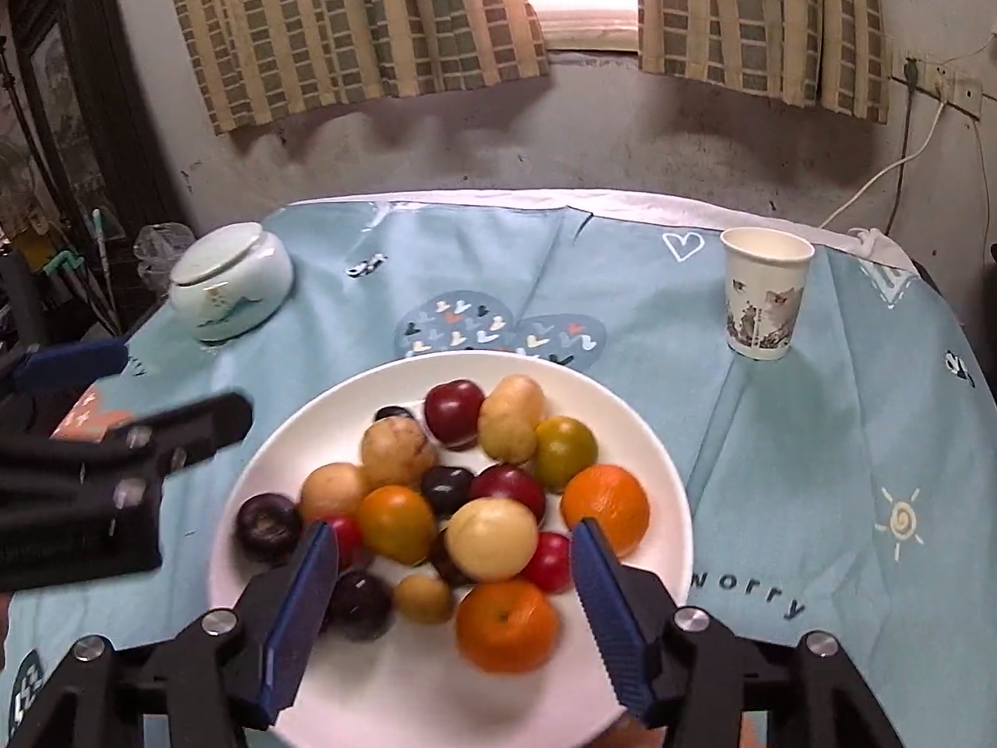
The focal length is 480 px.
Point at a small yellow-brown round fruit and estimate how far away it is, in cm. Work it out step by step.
Position in the image: (395, 449)
Opposite edges: (360, 453), (435, 448)
Apparent span = √((435 − 360)² + (453 − 448)²) = 75 px
Real span ≈ 4.2 cm
Distance = focal length × real span / apparent span = 480 × 4.2 / 75 = 26.9 cm
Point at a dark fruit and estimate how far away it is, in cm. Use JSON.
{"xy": [267, 518], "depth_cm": 24.5}
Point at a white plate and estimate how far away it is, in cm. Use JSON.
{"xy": [395, 709], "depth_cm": 19.2}
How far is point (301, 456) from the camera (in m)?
0.29
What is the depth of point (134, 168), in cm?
111.6
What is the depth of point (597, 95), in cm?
75.5
